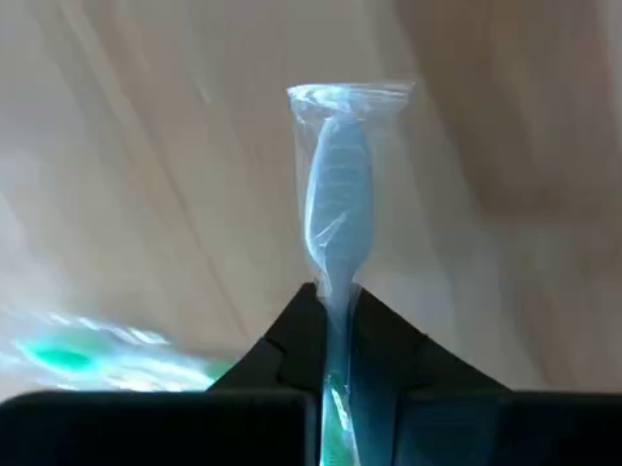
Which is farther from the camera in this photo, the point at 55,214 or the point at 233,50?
the point at 55,214

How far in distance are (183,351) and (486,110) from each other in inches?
4.65

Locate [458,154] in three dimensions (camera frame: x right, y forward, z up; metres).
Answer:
(0.034, 0.100, 0.018)

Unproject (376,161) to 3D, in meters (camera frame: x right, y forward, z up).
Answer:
(0.016, 0.105, 0.018)

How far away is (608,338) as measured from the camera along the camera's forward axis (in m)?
0.106

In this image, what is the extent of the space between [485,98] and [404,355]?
0.198 feet

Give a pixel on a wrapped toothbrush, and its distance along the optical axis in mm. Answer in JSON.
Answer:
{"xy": [336, 195], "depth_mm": 94}

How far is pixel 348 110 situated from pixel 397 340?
5.5cm

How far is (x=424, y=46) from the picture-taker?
0.308 ft

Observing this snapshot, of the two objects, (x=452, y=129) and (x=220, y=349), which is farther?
(x=220, y=349)

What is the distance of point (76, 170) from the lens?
128 millimetres

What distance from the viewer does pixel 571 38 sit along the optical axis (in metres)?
0.087

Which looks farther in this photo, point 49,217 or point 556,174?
point 49,217

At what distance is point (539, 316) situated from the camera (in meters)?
0.109

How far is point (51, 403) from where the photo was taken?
0.033m

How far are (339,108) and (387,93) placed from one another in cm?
1.2

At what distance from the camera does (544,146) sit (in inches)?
3.74

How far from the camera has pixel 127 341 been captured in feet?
0.486
